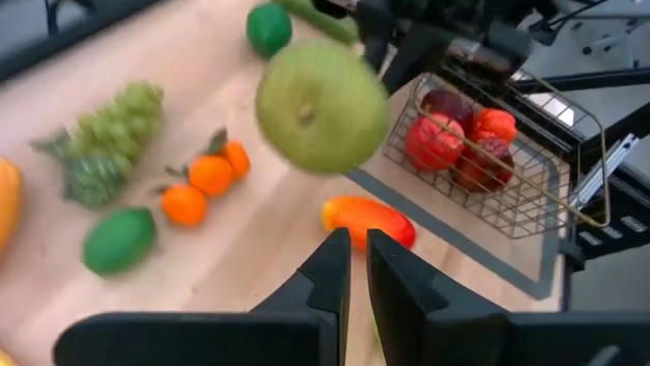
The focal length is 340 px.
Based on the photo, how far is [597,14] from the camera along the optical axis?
0.885 meters

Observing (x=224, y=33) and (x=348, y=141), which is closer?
(x=348, y=141)

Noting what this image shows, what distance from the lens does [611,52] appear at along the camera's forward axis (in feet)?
10.271

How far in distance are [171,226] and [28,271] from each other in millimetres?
120

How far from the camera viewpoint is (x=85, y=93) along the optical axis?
1.281ft

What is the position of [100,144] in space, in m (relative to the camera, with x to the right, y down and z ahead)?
(-0.222, -0.038, 0.331)

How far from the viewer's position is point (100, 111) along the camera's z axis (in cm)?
33.3

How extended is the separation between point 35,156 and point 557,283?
675 millimetres

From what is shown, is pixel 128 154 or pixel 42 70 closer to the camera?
pixel 128 154

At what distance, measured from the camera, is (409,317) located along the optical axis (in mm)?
66

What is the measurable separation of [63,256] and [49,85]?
205 mm

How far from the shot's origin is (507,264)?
47.2 centimetres

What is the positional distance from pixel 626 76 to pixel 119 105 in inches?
26.93

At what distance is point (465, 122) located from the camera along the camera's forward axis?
19.89 inches

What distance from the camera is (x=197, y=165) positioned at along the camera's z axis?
344 mm

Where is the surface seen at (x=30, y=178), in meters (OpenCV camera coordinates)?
(-0.290, -0.005, 0.329)

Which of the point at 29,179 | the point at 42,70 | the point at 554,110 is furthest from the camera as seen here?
the point at 554,110

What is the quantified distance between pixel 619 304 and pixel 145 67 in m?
2.196

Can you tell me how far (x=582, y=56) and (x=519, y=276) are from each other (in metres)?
3.382

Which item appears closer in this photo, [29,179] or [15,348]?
[15,348]

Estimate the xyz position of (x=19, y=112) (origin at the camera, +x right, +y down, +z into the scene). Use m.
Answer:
(-0.324, -0.074, 0.355)

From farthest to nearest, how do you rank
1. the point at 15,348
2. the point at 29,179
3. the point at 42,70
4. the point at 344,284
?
the point at 42,70 → the point at 29,179 → the point at 15,348 → the point at 344,284

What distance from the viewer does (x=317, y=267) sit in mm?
76
